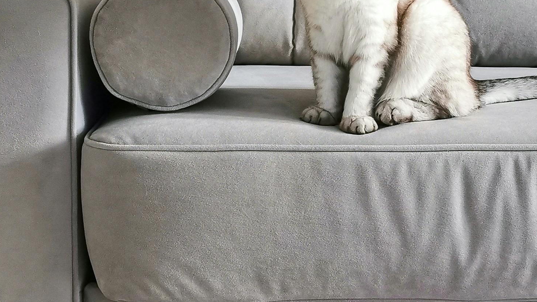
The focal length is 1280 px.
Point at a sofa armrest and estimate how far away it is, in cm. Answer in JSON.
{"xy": [25, 207], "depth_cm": 141.7}
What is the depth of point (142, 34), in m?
1.457
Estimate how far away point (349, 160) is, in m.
1.397
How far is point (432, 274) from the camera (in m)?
1.403
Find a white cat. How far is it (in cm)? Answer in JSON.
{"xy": [390, 15], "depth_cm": 152.2}
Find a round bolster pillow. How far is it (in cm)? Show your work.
Position in the image: (166, 37)
Endpoints: (96, 68), (239, 6)
Size in the image = √((239 − 96)² + (68 − 6)²) = 156 px
True size ≈ 17.8 cm
Distance from the camera = focal length × true size / size in the image = 1280 × 17.8 / 156 = 146.1 cm
